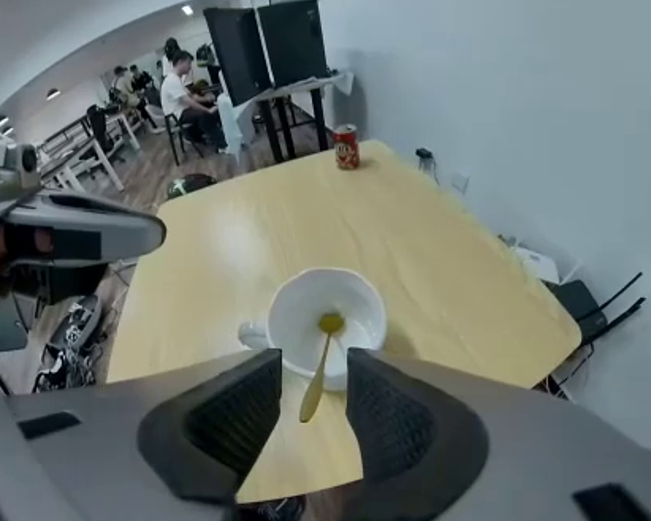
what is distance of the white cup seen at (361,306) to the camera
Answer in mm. About 224 millimeters
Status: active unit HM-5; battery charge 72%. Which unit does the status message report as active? HM-5
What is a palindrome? A palindrome is a word or phrase that reads the same forwards and backwards.
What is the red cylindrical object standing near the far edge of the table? A beverage can
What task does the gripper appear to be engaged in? Handling a spoon in a cup
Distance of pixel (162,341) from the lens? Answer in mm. About 288 millimeters
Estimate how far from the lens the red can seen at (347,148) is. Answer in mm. About 455 millimeters
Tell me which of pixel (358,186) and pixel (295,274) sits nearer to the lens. Pixel (295,274)
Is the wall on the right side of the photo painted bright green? No
